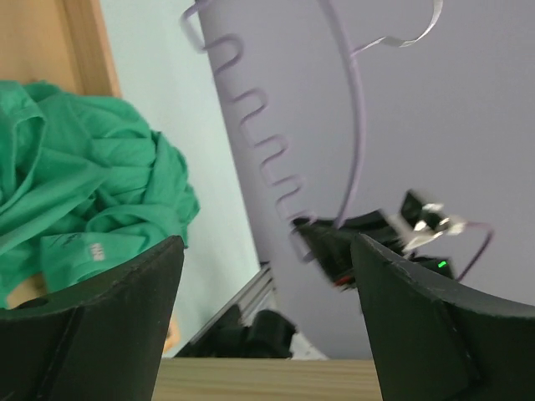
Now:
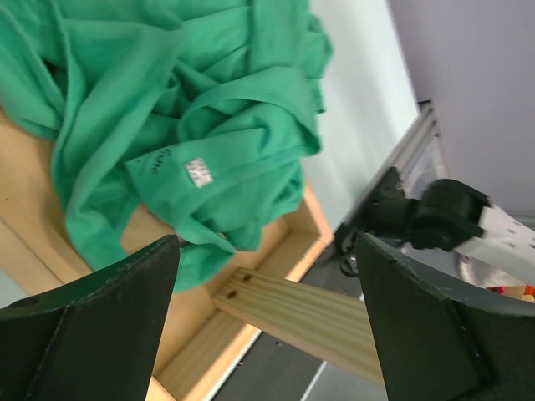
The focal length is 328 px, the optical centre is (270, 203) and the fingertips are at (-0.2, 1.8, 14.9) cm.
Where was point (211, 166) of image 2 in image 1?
[106, 250]
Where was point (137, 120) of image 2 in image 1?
[61, 212]
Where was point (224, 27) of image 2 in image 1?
[133, 175]
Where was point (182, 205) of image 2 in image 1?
[80, 269]
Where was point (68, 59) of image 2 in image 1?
[32, 168]
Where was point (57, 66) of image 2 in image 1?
[18, 168]
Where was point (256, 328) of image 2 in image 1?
out of view
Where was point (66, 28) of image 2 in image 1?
[40, 151]
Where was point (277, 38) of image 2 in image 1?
[165, 189]
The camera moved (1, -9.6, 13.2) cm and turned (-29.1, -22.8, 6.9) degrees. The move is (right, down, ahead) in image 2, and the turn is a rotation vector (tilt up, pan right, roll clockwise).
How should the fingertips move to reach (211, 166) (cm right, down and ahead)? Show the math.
Same point in image 1: (106, 250)
Lens distortion: small
With the camera's turn undone = (106, 250) rotated by (29.1, 22.8, -6.9) degrees = (243, 91)
Parallax in y = 91 - 166 = -75 px
Pixels from centre = 91 - 203 = -112 px
Depth = (focal length × move down - pixels from centre × move ahead) / parallax = (328 × (-9.6) - (-112) × 13.2) / (-75) = (-3148.8 - (-1478.4)) / (-75) = -1670.4 / (-75) = 22.3 cm
Right of the camera = (x - centre x) × depth / focal length = (211 - 270) × 22.3 / 328 = -4.0 cm
Down from the camera = (y - centre y) × depth / focal length = (166 - 203) × 22.3 / 328 = -2.5 cm
Offset = (right, down, depth) - fingertips = (-4.0, -2.5, 22.3) - (-0.2, 1.8, 14.9) = (-3.8, -4.3, 7.4) cm
Between the fingers? no
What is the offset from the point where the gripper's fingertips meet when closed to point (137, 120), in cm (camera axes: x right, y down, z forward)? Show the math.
Same point in image 1: (61, 212)
Lens distortion: small
With the camera's turn undone = (61, 212) rotated by (29.1, 22.8, -6.9) degrees = (197, 61)
Parallax in x = 197 - 137 = 60 px
Pixels from centre = 197 - 270 = -73 px
Depth = (focal length × move right - pixels from centre × move ahead) / parallax = (328 × 1 - (-73) × 13.2) / 60 = (328 - (-963.6)) / 60 = 1291.6 / 60 = 21.5 cm
Right of the camera = (x - centre x) × depth / focal length = (137 - 270) × 21.5 / 328 = -8.7 cm
Down from the camera = (y - centre y) × depth / focal length = (120 - 203) × 21.5 / 328 = -5.4 cm
Offset = (right, down, depth) - fingertips = (-8.7, -5.4, 21.5) - (-0.2, 1.8, 14.9) = (-8.5, -7.2, 6.6) cm
Between the fingers? no
